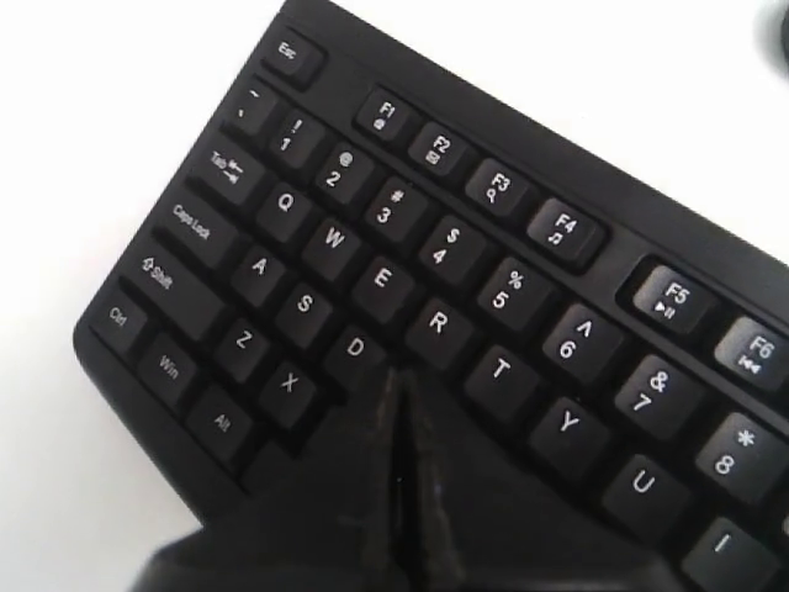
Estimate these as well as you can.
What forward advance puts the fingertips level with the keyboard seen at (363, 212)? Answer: 6.1 cm
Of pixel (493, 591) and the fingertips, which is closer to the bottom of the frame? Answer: pixel (493, 591)
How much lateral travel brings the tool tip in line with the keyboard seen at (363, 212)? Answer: 0.9 cm to the left
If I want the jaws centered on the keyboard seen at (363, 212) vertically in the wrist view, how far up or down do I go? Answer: 3.0 cm up
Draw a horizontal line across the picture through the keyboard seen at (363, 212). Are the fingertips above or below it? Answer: below
